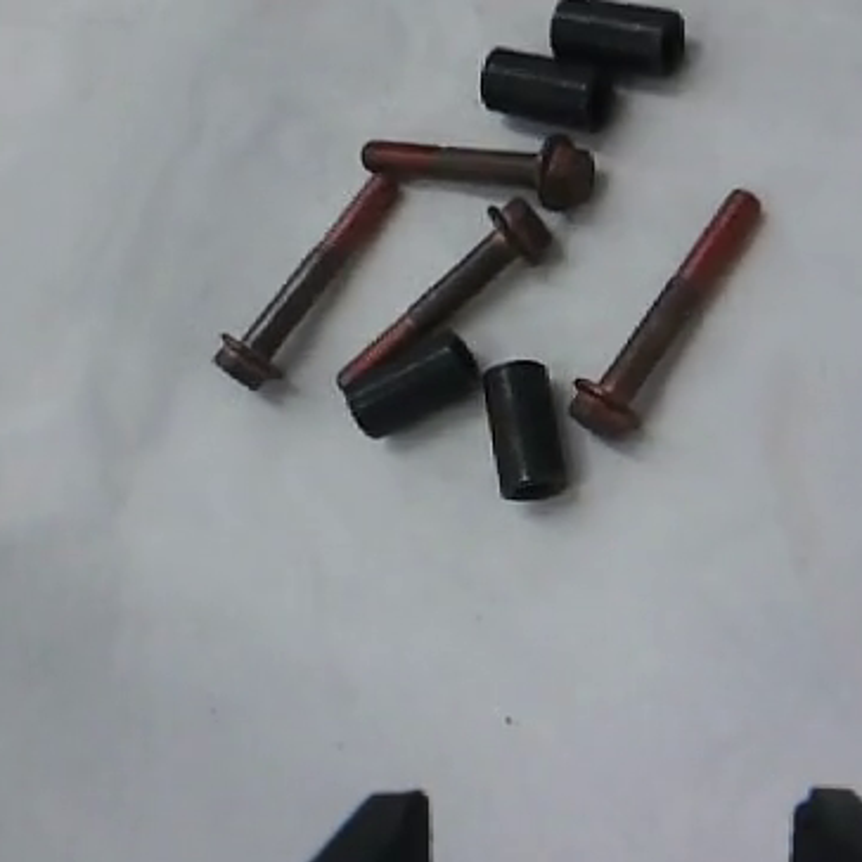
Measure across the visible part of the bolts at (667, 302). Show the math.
Actual size ~ 7.2 cm
Endpoints: (590, 428), (737, 190)
Size in the image = sqrt((737 - 590)**2 + (428 - 190)**2) = 280 px
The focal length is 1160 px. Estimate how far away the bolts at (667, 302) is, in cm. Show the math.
Depth = focal length * actual size / size in the image = 1160 * 7.2 / 280 = 29.8 cm
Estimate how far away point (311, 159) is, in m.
0.35
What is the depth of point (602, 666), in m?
0.29
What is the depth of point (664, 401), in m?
0.30
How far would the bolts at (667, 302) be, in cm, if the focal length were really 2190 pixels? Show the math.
Depth = focal length * actual size / size in the image = 2190 * 7.2 / 280 = 56.3 cm
